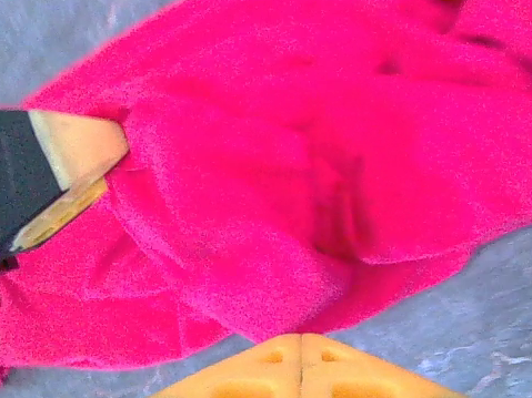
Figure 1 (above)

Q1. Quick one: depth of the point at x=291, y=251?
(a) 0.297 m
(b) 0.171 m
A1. b

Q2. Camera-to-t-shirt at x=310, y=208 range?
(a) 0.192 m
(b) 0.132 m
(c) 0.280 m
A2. a

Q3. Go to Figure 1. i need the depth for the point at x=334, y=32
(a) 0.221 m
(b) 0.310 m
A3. a

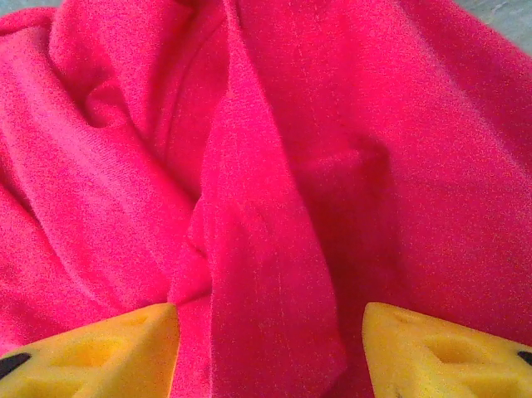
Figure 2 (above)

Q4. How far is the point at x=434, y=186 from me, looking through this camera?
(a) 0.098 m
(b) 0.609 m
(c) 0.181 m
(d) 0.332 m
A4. a

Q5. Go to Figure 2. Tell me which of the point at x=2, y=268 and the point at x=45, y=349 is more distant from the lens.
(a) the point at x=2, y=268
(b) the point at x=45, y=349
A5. a

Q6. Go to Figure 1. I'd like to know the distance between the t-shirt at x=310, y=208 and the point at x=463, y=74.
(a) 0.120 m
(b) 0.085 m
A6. b

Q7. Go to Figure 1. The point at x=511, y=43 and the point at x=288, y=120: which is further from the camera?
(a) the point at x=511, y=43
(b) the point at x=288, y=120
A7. b

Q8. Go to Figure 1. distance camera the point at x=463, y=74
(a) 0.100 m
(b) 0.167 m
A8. b

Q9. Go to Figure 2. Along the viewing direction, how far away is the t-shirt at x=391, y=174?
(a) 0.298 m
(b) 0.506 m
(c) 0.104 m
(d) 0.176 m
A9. c

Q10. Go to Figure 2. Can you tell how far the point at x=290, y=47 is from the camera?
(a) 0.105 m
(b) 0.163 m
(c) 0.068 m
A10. a

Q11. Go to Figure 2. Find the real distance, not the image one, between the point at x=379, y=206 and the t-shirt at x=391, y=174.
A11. 0.011 m.

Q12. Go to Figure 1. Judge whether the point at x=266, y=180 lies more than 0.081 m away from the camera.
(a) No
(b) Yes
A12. b

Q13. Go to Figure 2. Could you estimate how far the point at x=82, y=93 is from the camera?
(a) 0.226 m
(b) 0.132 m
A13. b

